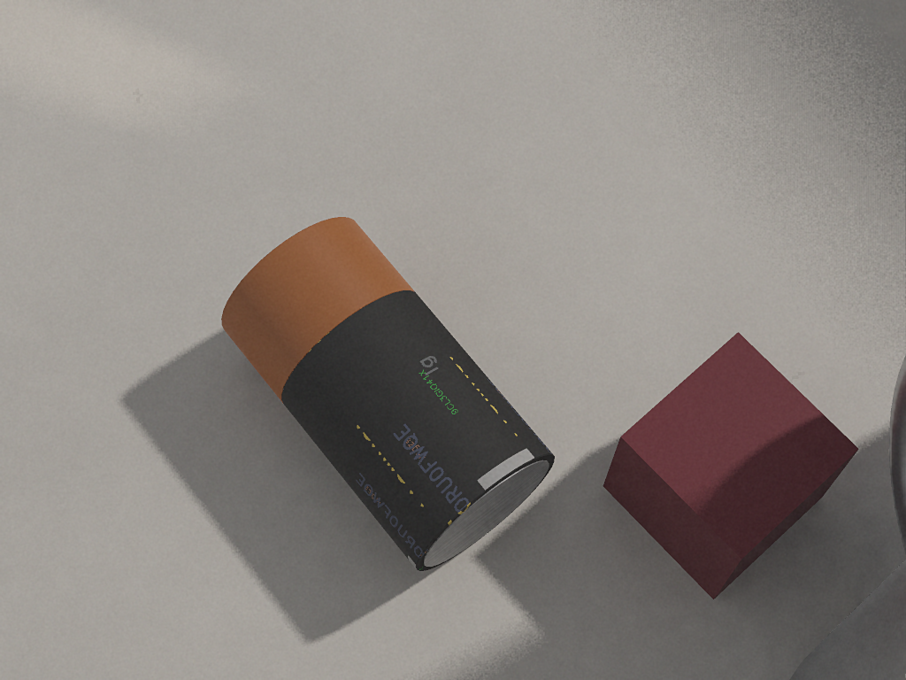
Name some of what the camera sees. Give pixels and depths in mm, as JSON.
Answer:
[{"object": "battery", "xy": [385, 391], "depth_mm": 320}]

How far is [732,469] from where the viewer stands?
12.55 inches

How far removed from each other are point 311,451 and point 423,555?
40 mm

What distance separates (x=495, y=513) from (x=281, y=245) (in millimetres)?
64

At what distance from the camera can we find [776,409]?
323 mm

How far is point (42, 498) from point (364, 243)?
0.080 meters

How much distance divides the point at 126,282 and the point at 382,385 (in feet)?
0.232

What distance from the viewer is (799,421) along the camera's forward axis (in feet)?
1.058

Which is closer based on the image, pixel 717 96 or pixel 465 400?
pixel 465 400

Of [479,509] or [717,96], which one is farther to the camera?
[717,96]

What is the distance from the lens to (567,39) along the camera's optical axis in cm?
38.6

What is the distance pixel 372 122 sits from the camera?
377 millimetres

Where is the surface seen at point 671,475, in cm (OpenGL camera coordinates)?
(3.9, -2.4, -31.8)

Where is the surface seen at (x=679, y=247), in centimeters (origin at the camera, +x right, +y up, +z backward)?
(4.7, 1.9, -36.8)

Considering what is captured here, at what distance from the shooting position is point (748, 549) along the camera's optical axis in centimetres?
31.3

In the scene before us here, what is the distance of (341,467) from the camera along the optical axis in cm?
32.8

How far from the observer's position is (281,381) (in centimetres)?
33.1

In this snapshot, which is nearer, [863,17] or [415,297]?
[415,297]
